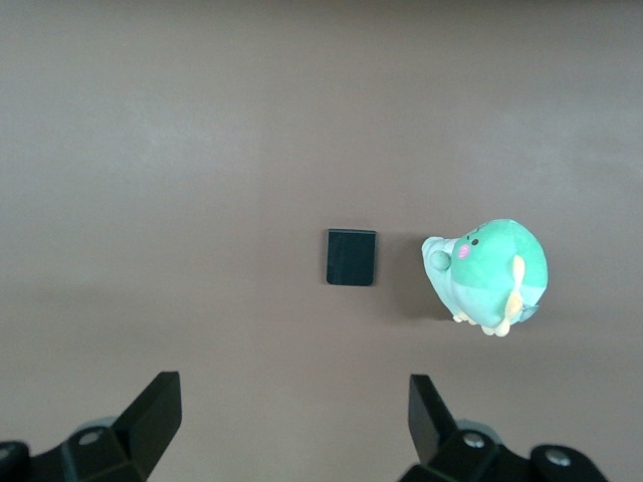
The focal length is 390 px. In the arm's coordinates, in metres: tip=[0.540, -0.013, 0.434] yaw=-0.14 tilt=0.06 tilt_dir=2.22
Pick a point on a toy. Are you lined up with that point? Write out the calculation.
Toy: at (487, 275)
Spot straight below the gripper: (326, 260)
Error right in the picture ≈ 0.179 m
Error up in the picture ≈ 0.002 m
Picture right, in the arm's axes = (cos(yaw), sin(yaw)) = (cos(-0.14), sin(-0.14)) = (0.990, -0.140)
Picture up, in the arm's axes = (-sin(yaw), cos(yaw)) = (0.140, 0.990)
Move = error right × picture right + error up × picture up = 0.179 × (0.990, -0.140) + 0.002 × (0.140, 0.990) = (0.177, -0.023) m
Target = tip + move = (0.540, -0.013) + (0.177, -0.023) = (0.717, -0.036) m
Length of the move = √(0.177² + (-0.023)²) = 0.178 m
Lined up (within 0.02 m)? 0.178 ≥ 0.02, so no
